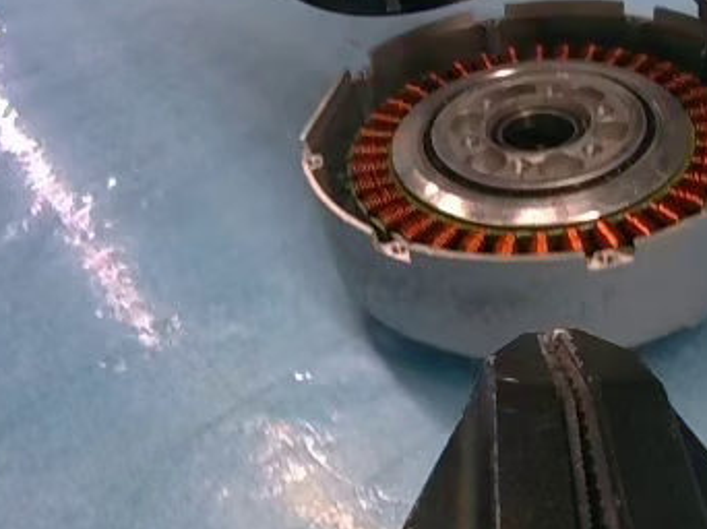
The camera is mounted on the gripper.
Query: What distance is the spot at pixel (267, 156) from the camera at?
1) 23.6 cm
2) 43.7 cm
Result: 1) 23.6 cm
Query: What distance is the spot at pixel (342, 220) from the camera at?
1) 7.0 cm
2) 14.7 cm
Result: 2) 14.7 cm
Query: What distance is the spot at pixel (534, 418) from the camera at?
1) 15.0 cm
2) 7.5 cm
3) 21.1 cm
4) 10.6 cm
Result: 2) 7.5 cm
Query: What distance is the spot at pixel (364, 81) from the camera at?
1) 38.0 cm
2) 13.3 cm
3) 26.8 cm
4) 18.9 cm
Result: 4) 18.9 cm
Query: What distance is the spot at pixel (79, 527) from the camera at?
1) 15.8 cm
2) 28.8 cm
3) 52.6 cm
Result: 1) 15.8 cm
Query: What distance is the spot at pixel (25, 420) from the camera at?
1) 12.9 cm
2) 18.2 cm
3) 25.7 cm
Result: 2) 18.2 cm
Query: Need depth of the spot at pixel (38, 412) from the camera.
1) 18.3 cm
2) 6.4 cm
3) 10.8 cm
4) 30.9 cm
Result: 1) 18.3 cm
